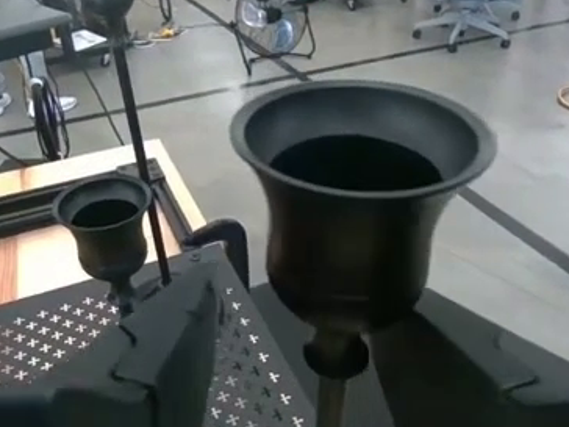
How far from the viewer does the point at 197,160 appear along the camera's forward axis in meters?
2.476

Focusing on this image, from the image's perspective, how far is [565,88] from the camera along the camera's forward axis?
308.3 cm

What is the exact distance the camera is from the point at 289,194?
0.072m

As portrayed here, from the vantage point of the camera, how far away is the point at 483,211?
6.931 feet

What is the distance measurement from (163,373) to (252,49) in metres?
3.722

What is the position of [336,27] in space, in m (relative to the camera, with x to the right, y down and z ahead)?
(0.413, -1.492, 4.080)

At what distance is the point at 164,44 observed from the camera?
3888 mm

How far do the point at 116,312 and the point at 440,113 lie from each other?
310 mm

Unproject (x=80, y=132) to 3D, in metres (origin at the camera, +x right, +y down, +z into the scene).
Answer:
(-1.123, -0.447, 2.710)

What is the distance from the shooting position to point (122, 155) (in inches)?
30.73

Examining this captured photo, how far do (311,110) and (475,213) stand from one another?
7.087 ft

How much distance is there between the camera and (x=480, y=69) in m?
3.335

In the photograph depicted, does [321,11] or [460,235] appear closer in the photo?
[460,235]

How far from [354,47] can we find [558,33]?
1515 millimetres

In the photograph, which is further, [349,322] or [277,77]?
[277,77]

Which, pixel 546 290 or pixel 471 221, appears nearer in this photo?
pixel 546 290

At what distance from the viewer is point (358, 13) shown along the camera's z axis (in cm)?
438.0

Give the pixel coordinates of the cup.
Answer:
(358, 194)
